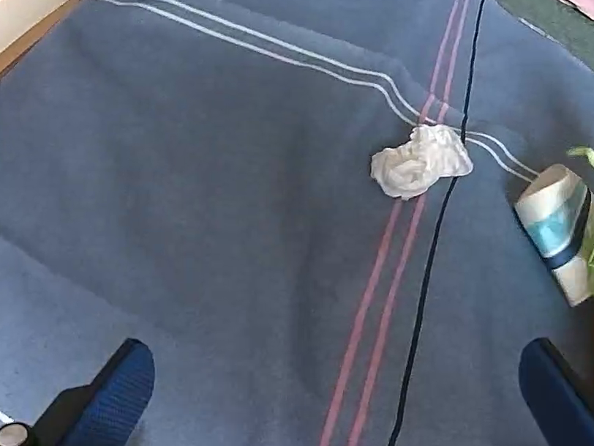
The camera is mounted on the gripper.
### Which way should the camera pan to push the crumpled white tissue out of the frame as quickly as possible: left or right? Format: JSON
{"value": "left"}

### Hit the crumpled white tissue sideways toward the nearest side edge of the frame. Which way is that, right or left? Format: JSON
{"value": "right"}

